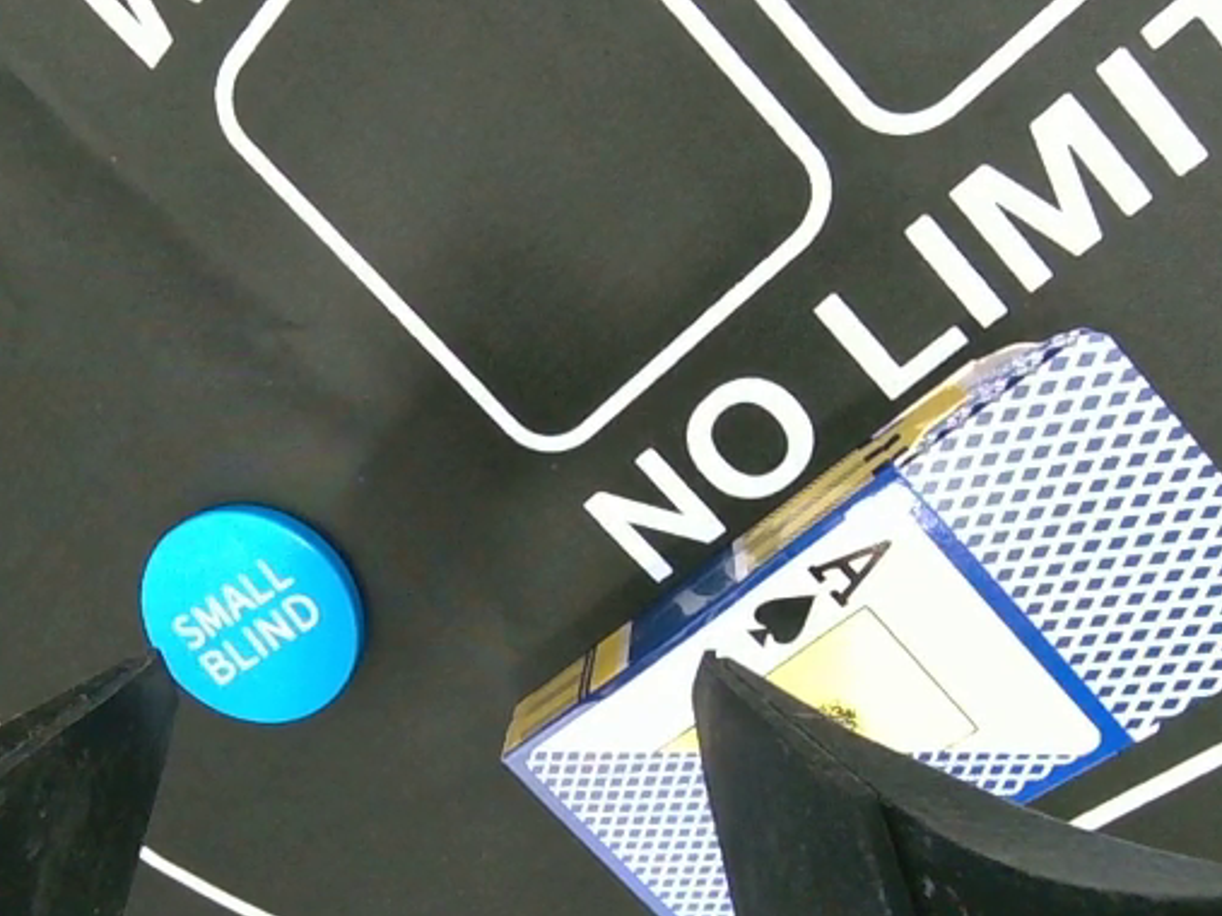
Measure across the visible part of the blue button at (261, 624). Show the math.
True size ≈ 4.9 cm
Edge pixels: (196, 517), (314, 710)
Size in pixels = √((314 − 196)² + (710 − 517)²) = 226 px
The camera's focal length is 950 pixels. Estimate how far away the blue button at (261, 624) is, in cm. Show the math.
Depth = focal length × true size / size in pixels = 950 × 4.9 / 226 = 20.6 cm
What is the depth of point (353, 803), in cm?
22.3
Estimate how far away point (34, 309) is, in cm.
19.3
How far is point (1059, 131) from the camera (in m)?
0.15
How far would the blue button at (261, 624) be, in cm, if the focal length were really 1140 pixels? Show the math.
Depth = focal length × true size / size in pixels = 1140 × 4.9 / 226 = 24.7 cm
